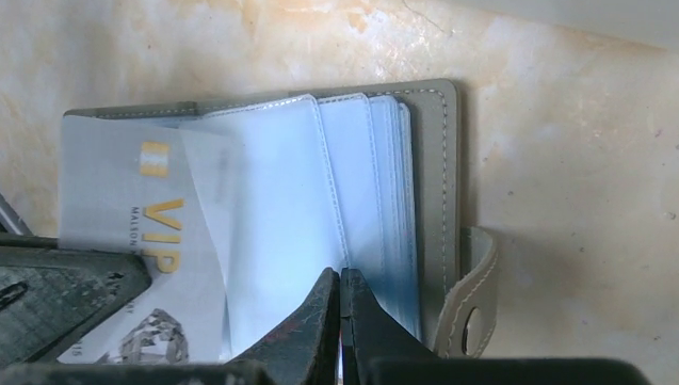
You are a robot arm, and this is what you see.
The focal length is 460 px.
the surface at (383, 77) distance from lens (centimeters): 14
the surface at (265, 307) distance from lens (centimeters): 16
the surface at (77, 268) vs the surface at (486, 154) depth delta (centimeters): 2
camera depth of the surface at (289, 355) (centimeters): 8
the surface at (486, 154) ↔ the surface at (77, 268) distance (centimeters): 13
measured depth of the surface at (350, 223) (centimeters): 14
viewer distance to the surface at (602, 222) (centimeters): 11
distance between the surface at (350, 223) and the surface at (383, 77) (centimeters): 5
